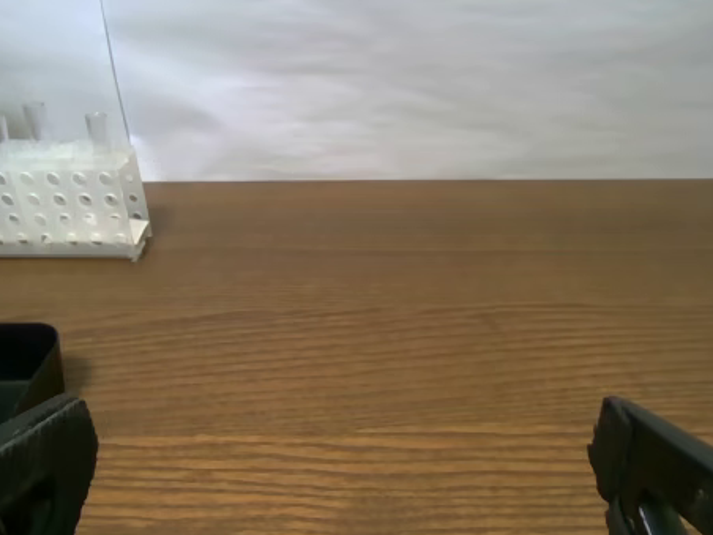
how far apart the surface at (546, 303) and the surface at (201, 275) 11.6 in.
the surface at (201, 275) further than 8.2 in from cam Yes.
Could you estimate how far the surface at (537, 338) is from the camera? 15.4 in.
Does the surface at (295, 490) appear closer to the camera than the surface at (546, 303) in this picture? Yes.
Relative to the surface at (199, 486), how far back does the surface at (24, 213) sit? 6.9 in.
